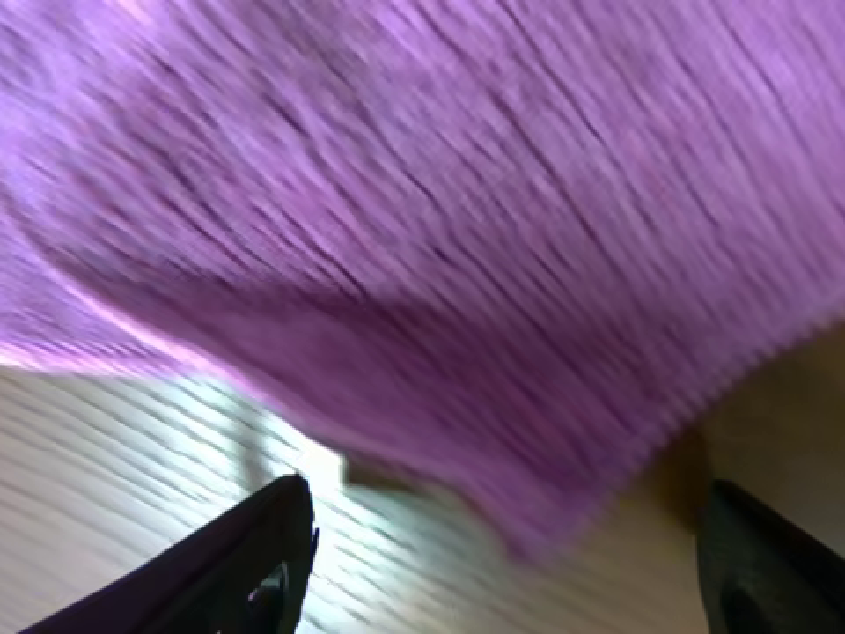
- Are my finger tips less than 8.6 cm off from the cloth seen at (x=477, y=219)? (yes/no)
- Yes.
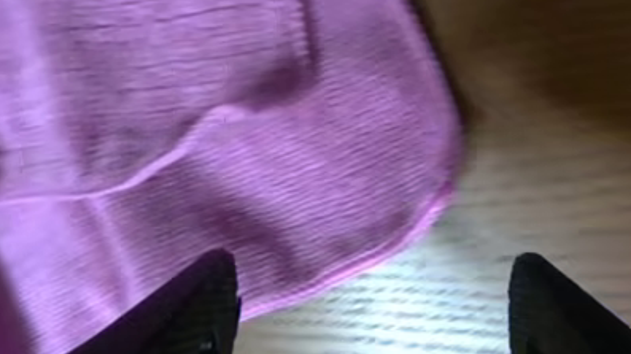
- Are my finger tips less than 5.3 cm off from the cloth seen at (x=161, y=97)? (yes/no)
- No.
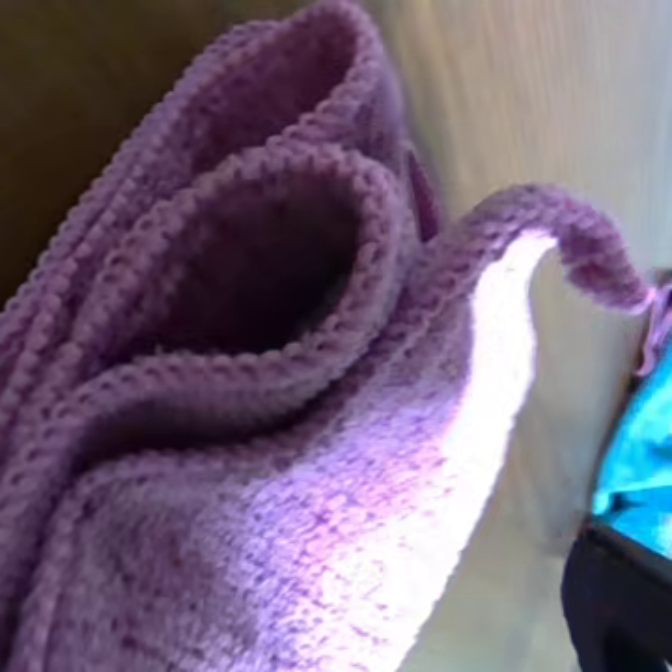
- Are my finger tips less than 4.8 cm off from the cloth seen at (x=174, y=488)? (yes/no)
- Yes.
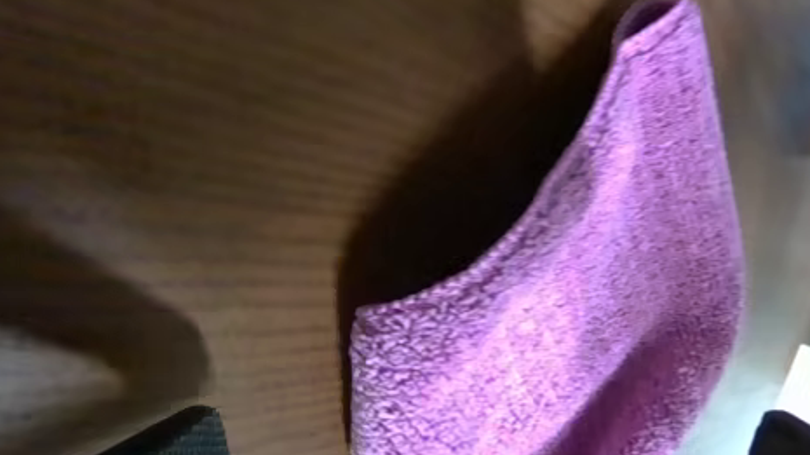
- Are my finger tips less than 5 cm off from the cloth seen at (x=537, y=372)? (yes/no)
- No.
